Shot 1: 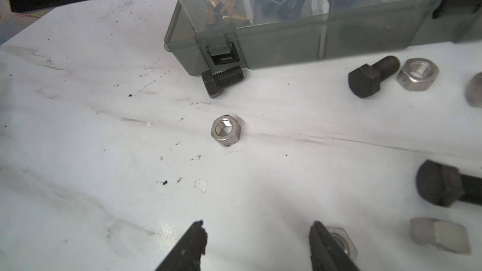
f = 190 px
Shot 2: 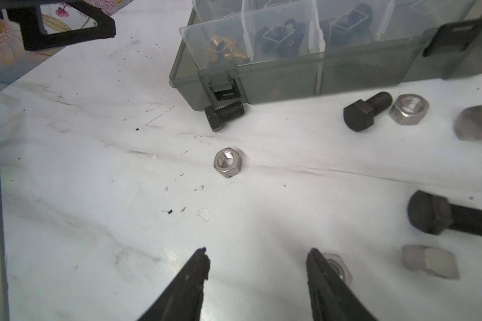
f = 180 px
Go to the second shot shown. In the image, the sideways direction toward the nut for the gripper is right.
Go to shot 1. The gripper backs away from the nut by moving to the left.
